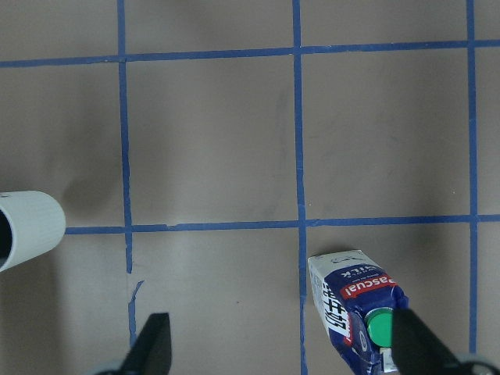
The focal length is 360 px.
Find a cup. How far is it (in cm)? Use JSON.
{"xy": [32, 216], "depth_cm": 40.7}
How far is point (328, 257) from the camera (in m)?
0.47
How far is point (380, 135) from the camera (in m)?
0.50
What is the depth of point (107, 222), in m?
0.51
